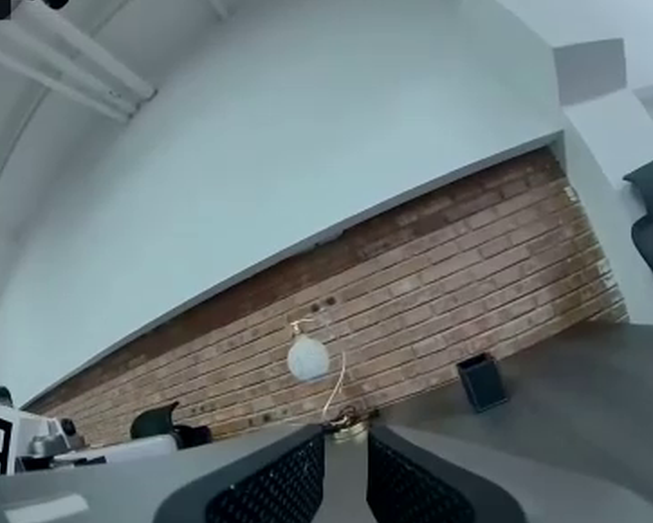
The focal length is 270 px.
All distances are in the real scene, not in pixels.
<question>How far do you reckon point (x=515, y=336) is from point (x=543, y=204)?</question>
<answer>Straight line: 509 millimetres.</answer>
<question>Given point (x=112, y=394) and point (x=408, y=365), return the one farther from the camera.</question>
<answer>Point (x=112, y=394) lies farther out.</answer>
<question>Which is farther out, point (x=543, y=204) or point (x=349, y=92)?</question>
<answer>point (x=349, y=92)</answer>
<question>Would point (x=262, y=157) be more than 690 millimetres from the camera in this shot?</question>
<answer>yep</answer>
